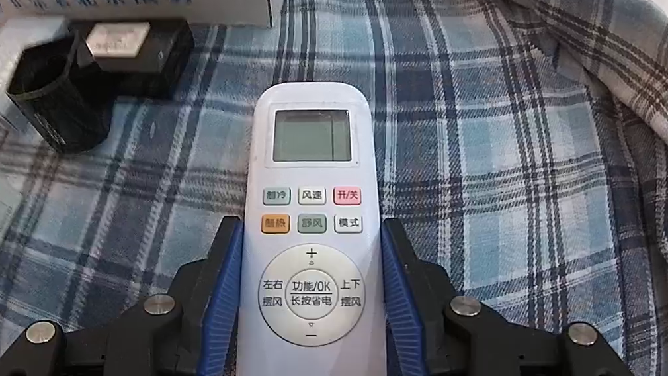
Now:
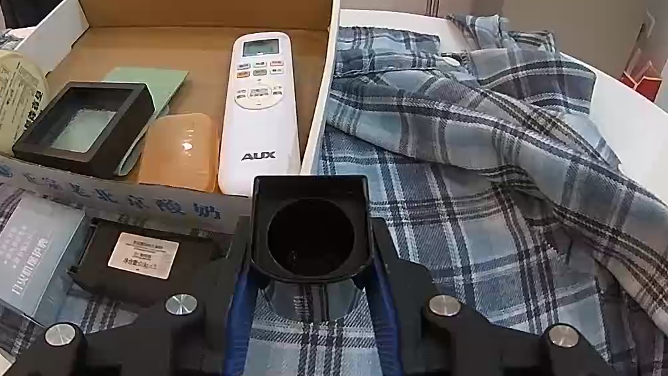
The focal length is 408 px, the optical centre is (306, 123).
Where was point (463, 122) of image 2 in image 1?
out of view
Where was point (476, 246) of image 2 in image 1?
[455, 38]
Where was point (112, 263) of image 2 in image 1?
[86, 48]
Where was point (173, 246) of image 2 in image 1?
[144, 27]
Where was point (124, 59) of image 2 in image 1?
out of view
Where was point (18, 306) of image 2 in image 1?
out of view
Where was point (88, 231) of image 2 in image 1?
[66, 35]
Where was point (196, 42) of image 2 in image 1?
out of view
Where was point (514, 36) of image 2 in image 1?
out of view
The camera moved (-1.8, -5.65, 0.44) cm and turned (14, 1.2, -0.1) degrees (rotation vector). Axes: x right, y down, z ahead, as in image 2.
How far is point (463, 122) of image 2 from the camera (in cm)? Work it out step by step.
Match in image 1: out of view, so can't triangulate
Depth ≈ 19.9 cm
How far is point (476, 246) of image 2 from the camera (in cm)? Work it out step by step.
Match in image 1: (455, 38)
Lens distortion: too large to triangulate
Depth ≈ 18.4 cm
